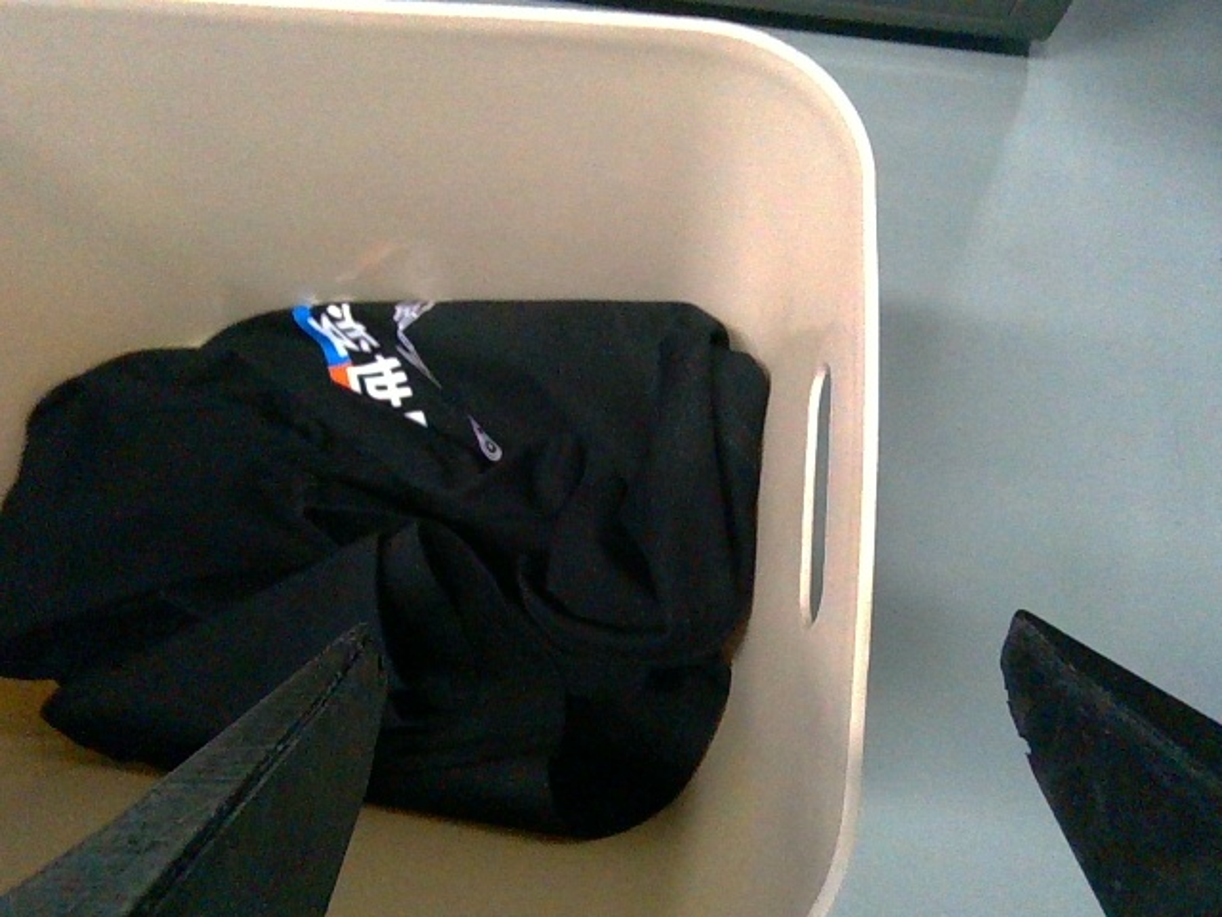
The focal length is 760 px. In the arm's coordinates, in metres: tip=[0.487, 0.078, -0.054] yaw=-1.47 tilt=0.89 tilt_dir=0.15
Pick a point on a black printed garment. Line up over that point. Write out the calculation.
Black printed garment: at (480, 537)
Where the gripper would land: (658, 720)
Error right in the image ≈ -0.082 m
Error up in the image ≈ 0.079 m
Image right, in the arm's axes = (cos(yaw), sin(yaw)) = (cos(-1.47), sin(-1.47)) = (0.101, -0.995)
Image up, in the arm's axes = (-sin(yaw), cos(yaw)) = (0.995, 0.101)
Move = error right * image right + error up * image up = -0.082 * (0.101, -0.995) + 0.079 * (0.995, 0.101) = (0.070, 0.090) m
Goal = tip + move = (0.487, 0.078) + (0.070, 0.090) = (0.557, 0.168) m
Length of the move = sqrt(0.070^2 + 0.090^2) = 0.114 m
Already lined up (within 0.02 m)? 0.114 >= 0.02, so no
